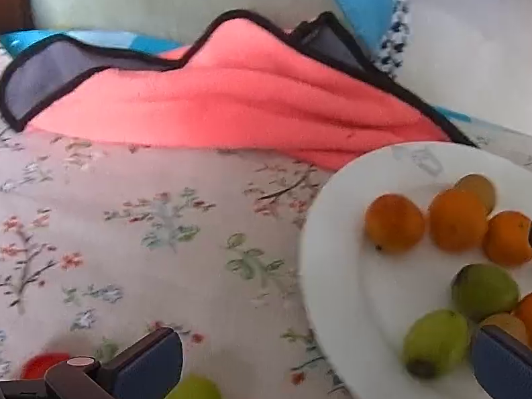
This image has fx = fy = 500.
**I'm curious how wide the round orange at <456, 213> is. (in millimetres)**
32 millimetres.

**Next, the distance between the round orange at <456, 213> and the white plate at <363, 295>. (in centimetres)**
6.6 centimetres.

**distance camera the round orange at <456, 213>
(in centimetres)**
25.7 centimetres.

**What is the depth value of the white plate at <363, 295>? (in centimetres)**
23.9 centimetres.

